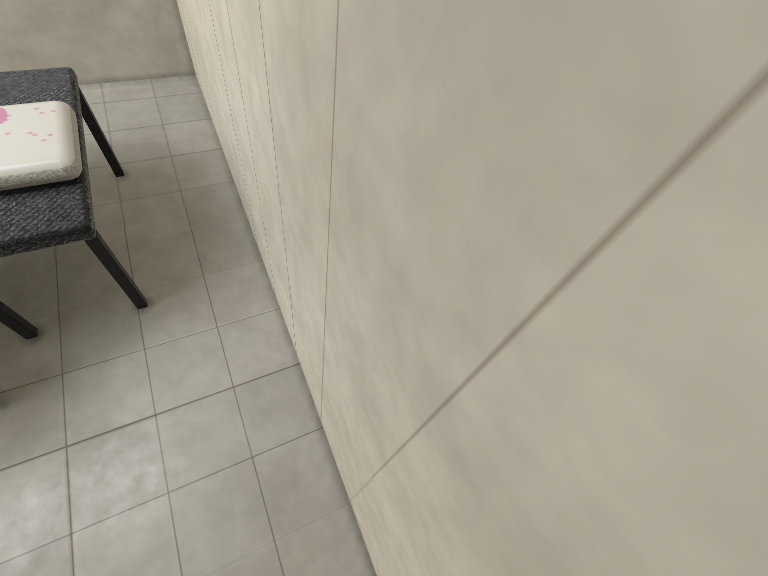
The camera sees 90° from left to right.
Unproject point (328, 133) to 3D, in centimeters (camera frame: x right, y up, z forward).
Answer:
(-6.4, 17.8, 44.4)

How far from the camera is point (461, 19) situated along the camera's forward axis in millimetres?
200

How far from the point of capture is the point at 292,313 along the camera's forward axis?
1.334 m

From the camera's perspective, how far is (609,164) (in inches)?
5.90

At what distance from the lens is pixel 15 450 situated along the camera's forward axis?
130.4cm

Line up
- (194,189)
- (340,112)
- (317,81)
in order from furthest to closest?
(194,189) → (317,81) → (340,112)

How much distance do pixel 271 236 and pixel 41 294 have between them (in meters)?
1.134

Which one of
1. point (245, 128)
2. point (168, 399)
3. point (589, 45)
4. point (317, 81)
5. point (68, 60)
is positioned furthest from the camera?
point (68, 60)

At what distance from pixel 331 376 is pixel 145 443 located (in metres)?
0.904

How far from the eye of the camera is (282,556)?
4.126 ft

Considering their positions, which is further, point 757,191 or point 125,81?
point 125,81

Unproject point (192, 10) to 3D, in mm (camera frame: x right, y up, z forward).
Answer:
(-747, 1082, 1507)

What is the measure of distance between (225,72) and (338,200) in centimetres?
92.5

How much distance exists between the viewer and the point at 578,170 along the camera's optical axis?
163mm

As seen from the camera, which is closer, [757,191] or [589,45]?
[757,191]

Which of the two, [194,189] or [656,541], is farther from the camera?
[194,189]

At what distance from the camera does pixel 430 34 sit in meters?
0.226

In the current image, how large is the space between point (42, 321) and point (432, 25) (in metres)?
1.946

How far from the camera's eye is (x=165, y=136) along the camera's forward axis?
86.92 inches

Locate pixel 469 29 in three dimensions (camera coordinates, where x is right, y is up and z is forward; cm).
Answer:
(4.4, 13.2, 19.7)

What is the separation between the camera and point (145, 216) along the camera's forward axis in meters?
1.892

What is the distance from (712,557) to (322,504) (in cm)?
140.3

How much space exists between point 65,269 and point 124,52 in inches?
57.59
